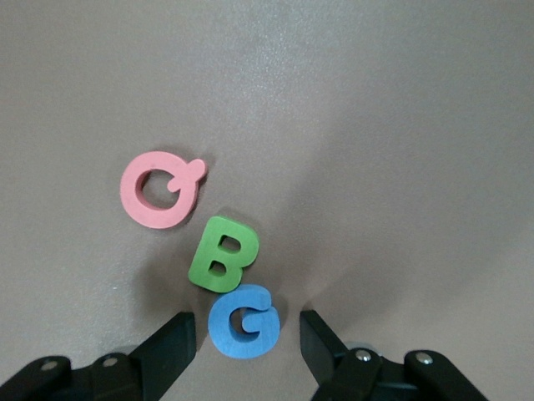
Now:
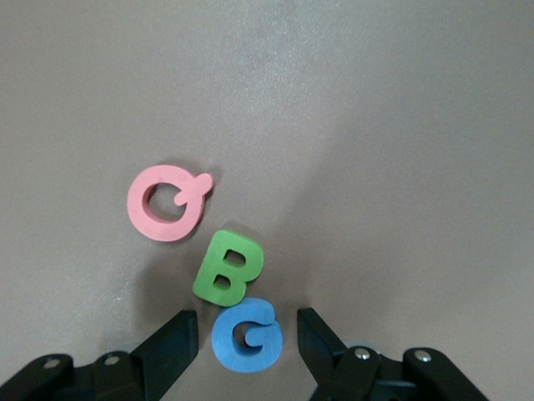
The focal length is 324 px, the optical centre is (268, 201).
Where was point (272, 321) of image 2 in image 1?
[269, 306]
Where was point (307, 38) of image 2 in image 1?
[298, 20]
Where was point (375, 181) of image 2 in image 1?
[369, 164]
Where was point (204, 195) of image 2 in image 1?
[197, 182]
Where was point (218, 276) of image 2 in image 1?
[213, 262]
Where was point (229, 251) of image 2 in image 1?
[223, 236]
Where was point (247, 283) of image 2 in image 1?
[243, 269]
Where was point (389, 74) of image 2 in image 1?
[381, 56]
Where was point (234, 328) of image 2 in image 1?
[230, 314]
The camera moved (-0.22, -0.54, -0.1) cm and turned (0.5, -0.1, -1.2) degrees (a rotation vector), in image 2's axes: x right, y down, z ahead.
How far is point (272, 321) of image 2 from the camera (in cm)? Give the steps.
Same point in image 1: (269, 306)
Lens distortion: small
Without the rotation = (269, 306) rotated by (-0.5, 0.1, 1.2) degrees = (267, 309)
Shift in y = 309 - 321 = -12 px
Pixels from centre = 309 - 201 = 108 px
Depth = (focal length * move down - pixels from centre * move ahead) / shift = (324 * (-0.54) - 108 * (-0.1)) / (-12) = (-174.96 - (-10.8)) / (-12) = -164.16 / (-12) = 13.7 cm
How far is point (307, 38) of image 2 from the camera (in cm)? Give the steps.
Same point in image 1: (298, 20)
Lens distortion: small
Without the rotation = (298, 20) rotated by (-0.5, 0.1, 1.2) degrees = (302, 24)
Shift in y = 24 - 38 = -14 px
Pixels from centre = 24 - 201 = -177 px
Depth = (focal length * move down - pixels from centre * move ahead) / shift = (324 * (-0.54) - (-177) * (-0.1)) / (-14) = (-174.96 - 17.7) / (-14) = -192.66 / (-14) = 13.8 cm
